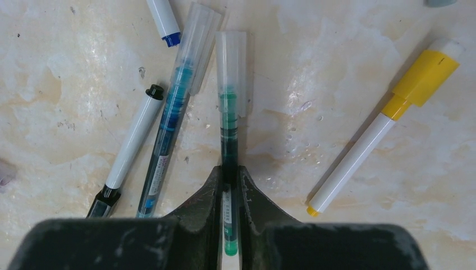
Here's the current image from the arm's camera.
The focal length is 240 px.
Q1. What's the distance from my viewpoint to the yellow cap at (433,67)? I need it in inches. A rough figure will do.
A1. Roughly 4 in from the viewpoint.

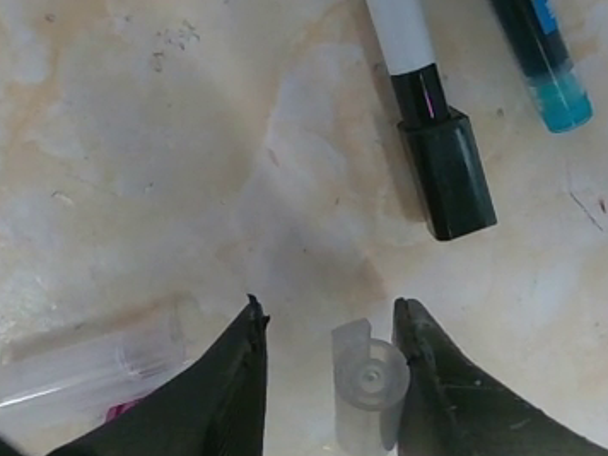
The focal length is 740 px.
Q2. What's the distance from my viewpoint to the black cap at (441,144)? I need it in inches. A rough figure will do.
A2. Roughly 5 in from the viewpoint.

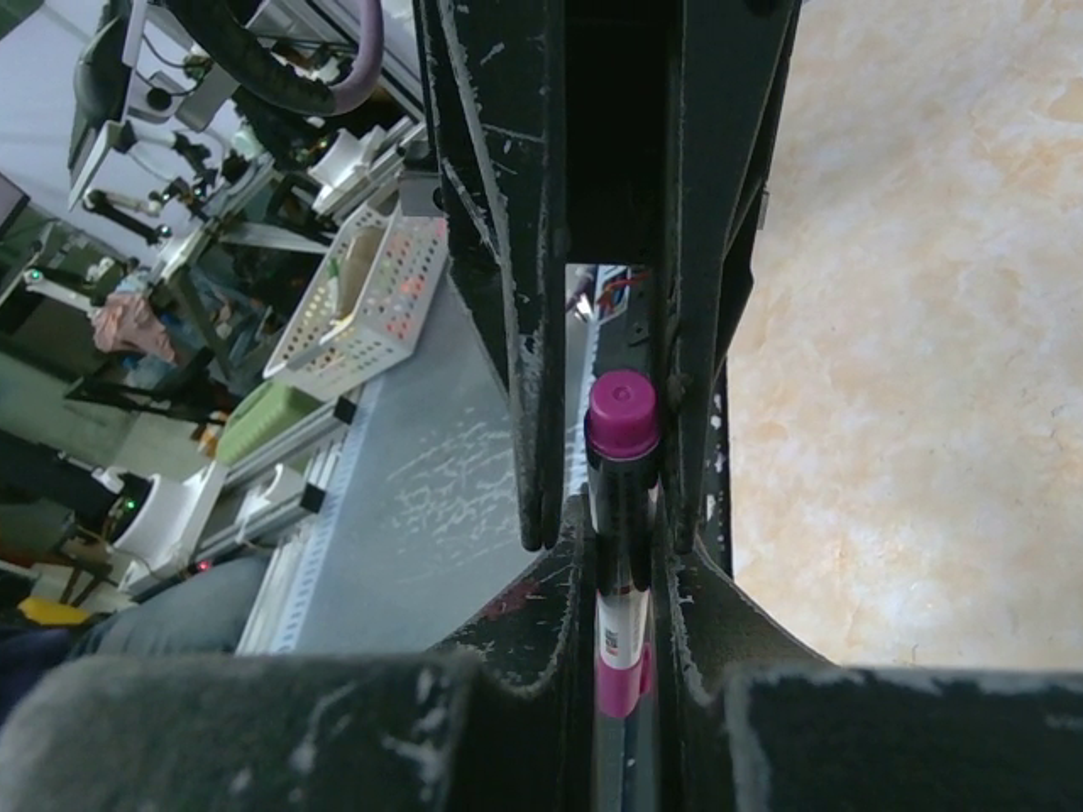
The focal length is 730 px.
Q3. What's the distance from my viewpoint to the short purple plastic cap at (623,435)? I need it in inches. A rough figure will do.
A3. Roughly 4 in from the viewpoint.

